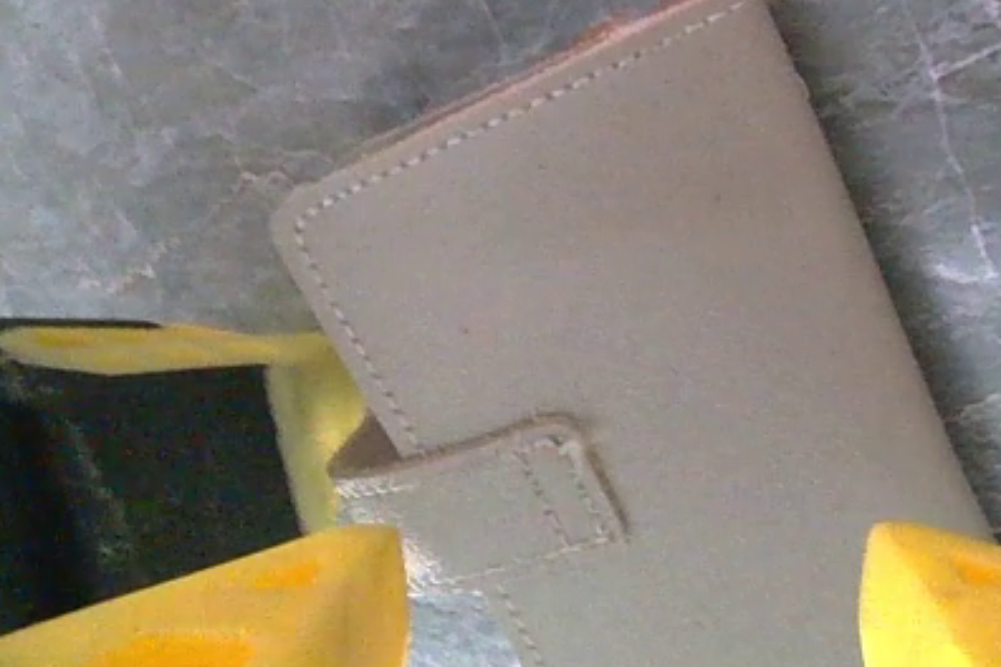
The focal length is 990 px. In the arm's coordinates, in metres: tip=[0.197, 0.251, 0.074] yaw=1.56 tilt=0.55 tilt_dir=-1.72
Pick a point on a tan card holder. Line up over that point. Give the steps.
Tan card holder: at (645, 332)
Where the gripper would land: (810, 357)
Gap right in the picture ≈ -0.020 m
Gap up in the picture ≈ 0.002 m
Picture right, in the arm's axes = (cos(yaw), sin(yaw)) = (cos(1.56), sin(1.56)) = (0.011, 1.000)
Picture up, in the arm's axes = (-sin(yaw), cos(yaw)) = (-1.000, 0.011)
Move = gap right · picture right + gap up · picture up = -0.020 · (0.011, 1.000) + 0.002 · (-1.000, 0.011) = (-0.002, -0.020) m
Target = tip + move = (0.197, 0.251) + (-0.002, -0.020) = (0.195, 0.231) m
Distance to move = √((-0.002)² + (-0.020)²) = 0.02010 m
Lined up before the move (within 0.02 m)? 0.02010 ≥ 0.02, so no
